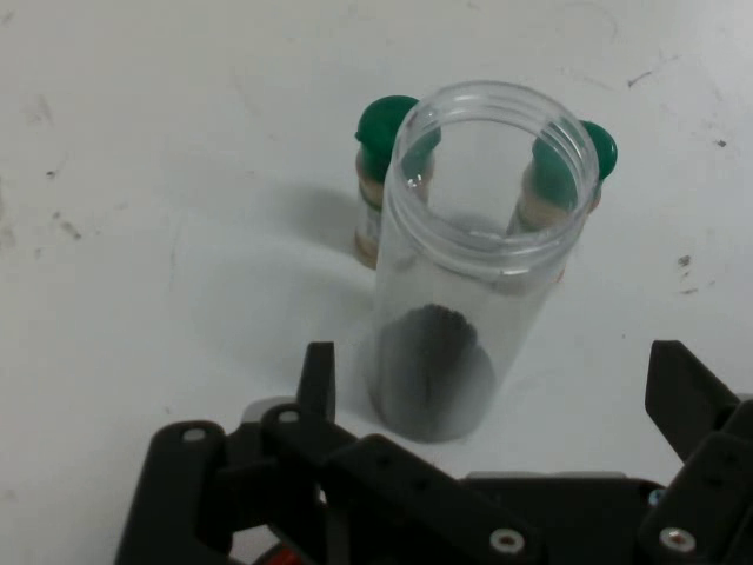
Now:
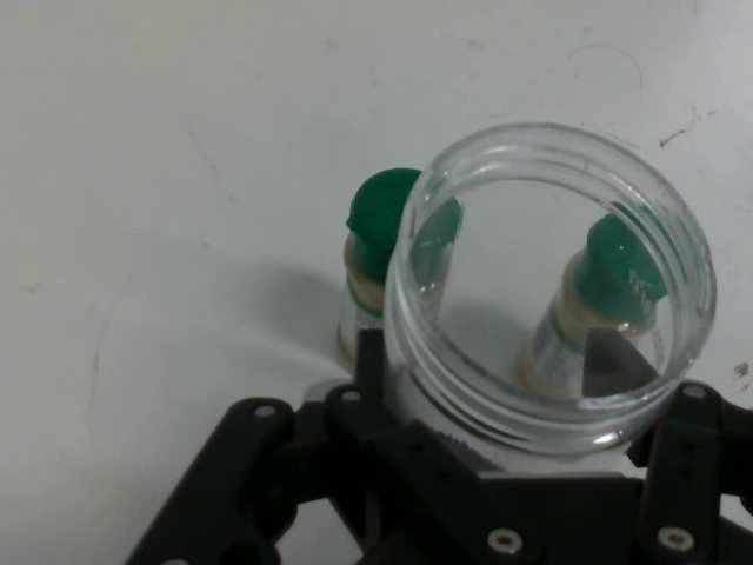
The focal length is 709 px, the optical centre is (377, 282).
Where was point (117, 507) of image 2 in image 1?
[189, 360]
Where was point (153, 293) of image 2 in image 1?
[209, 207]
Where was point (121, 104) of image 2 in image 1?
[178, 59]
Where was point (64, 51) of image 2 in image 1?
[129, 16]
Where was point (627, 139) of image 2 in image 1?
[600, 80]
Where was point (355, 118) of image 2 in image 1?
[370, 67]
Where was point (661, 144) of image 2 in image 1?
[629, 84]
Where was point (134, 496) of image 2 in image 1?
[202, 352]
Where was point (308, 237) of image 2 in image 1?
[331, 163]
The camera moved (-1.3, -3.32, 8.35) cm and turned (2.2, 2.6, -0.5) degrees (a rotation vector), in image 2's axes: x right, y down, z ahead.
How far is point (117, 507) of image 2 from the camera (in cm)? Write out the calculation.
Match in image 1: (189, 360)
Lens distortion: small
Without the rotation = (189, 360) rotated by (-2.2, -2.6, 0.5) degrees = (152, 387)
Disparity in y = 387 - 507 = -120 px
Pixels from centre = 387 - 282 = 105 px
Depth = (focal length × move down - pixels from centre × move ahead) / disparity = (709 × (-3.32) - 105 × 8.35) / (-120) = (-2353.88 - 876.75) / (-120) = -3230.63 / (-120) = 26.9 cm
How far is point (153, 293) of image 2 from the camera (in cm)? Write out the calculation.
Match in image 1: (209, 207)
Lens distortion: small
Without the rotation = (209, 207) rotated by (-2.2, -2.6, 0.5) degrees = (176, 232)
Disparity in y = 232 - 293 = -61 px
Pixels from centre = 232 - 282 = -50 px
Depth = (focal length × move down - pixels from centre × move ahead) / disparity = (709 × (-3.32) - (-50) × 8.35) / (-61) = (-2353.88 - (-417.5)) / (-61) = -1936.38 / (-61) = 31.7 cm
